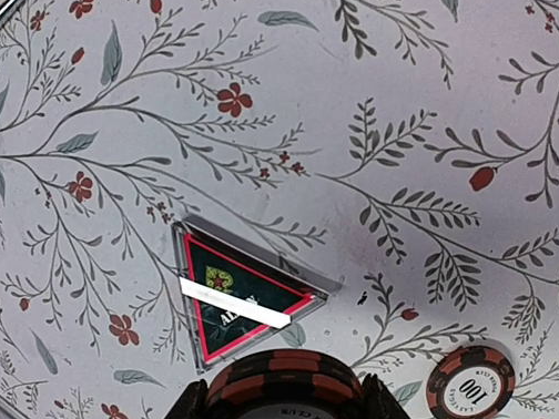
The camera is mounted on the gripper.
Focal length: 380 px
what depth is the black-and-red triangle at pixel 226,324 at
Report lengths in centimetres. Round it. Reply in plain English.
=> The range from the camera to the black-and-red triangle at pixel 226,324 is 15 centimetres.
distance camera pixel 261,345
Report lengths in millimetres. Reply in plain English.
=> The distance from the camera to pixel 261,345 is 156 millimetres.
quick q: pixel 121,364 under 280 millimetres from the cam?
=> yes
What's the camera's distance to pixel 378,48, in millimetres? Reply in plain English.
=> From the lens, pixel 378,48 is about 132 millimetres away.
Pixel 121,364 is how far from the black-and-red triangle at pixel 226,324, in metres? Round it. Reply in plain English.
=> The distance separating the black-and-red triangle at pixel 226,324 and pixel 121,364 is roughly 0.07 metres.
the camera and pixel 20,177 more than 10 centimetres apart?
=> yes
